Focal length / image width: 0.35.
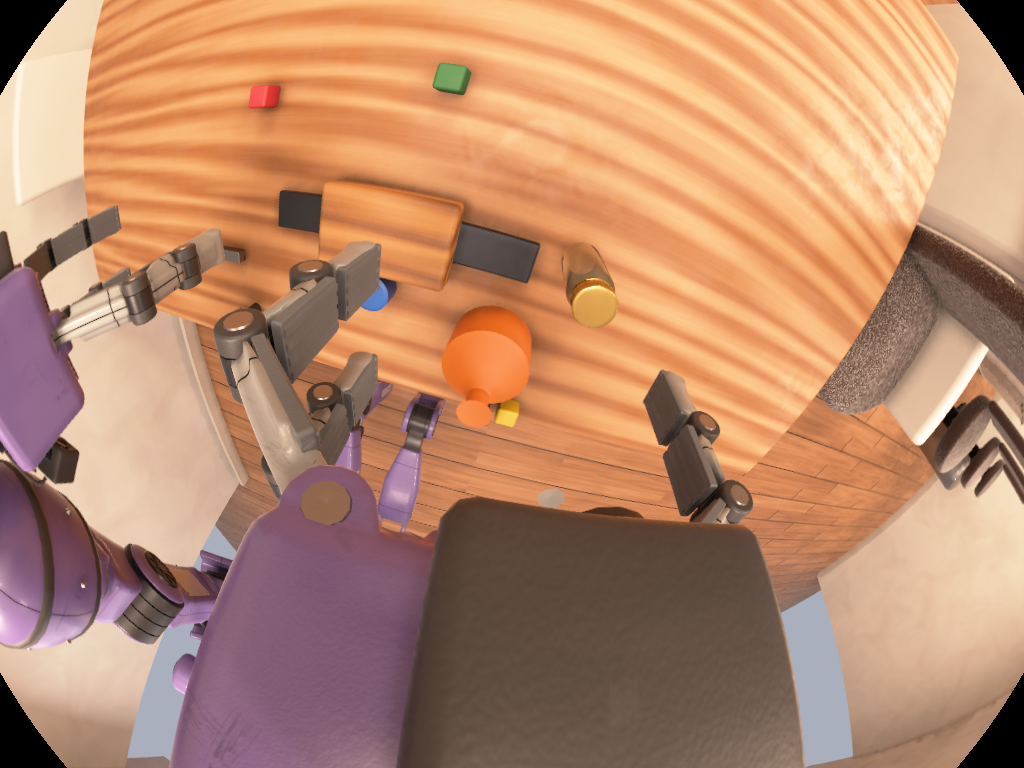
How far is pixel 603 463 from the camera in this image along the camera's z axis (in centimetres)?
171.2

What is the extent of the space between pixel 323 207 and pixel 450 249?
0.507ft

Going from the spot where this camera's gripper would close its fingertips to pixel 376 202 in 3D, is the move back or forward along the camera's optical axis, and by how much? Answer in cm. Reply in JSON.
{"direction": "forward", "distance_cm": 16.0}

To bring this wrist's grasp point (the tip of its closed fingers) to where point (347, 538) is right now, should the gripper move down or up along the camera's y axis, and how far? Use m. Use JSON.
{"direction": "down", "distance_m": 0.033}

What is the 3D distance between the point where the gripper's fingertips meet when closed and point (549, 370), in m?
0.334

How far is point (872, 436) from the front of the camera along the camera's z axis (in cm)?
147.5

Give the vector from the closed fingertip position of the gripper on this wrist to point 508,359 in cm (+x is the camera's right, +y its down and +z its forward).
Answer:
(-0.7, -1.3, 22.9)

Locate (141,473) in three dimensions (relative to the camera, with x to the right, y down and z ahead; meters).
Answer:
(-2.065, 0.499, 1.147)

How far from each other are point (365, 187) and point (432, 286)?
133mm

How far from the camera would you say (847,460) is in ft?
5.316

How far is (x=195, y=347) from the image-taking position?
1.419m

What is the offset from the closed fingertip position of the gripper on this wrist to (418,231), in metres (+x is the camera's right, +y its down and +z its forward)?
(-0.099, -0.143, 0.179)

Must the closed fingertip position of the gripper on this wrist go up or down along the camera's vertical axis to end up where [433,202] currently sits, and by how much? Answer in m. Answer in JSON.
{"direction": "up", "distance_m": 0.167}

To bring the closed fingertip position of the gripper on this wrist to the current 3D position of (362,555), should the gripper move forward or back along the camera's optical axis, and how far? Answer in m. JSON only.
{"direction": "back", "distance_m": 0.116}

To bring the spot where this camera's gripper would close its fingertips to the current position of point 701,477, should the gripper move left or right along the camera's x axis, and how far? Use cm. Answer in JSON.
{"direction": "right", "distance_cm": 6.2}

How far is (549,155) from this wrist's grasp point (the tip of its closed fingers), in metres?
0.280

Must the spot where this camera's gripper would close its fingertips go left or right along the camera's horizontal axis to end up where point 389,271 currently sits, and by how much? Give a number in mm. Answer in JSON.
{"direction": "left", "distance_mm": 138}

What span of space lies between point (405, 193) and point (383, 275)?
0.095 m

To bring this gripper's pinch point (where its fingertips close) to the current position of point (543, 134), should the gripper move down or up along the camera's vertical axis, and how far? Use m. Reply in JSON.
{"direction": "up", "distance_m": 0.244}

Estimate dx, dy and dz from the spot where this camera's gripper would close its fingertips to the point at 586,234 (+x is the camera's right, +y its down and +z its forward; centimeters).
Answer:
(8.0, -15.4, 21.3)
